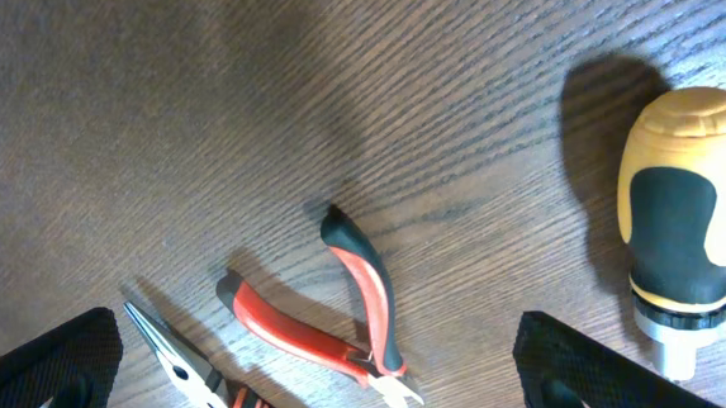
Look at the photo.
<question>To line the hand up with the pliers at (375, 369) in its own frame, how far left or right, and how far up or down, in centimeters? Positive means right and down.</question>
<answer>2.6, 8.2</answer>
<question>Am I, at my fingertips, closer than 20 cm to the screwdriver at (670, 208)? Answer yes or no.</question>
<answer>yes</answer>
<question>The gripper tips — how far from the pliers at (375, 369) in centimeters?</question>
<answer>10.5</answer>
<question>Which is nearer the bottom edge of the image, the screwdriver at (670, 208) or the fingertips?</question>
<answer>the fingertips</answer>
